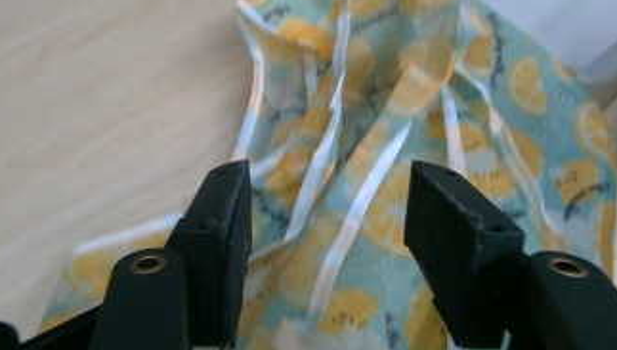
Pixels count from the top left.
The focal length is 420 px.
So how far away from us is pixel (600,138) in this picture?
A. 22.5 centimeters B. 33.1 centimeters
A
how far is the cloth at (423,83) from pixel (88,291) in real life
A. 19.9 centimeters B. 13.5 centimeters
A
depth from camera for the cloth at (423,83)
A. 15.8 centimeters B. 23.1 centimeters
B
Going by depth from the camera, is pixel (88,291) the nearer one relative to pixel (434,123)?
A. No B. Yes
B
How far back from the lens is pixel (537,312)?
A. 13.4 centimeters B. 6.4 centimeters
B
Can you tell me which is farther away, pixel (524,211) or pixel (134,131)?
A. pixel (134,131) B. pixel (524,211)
A
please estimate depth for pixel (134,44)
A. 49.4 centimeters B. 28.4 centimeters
B
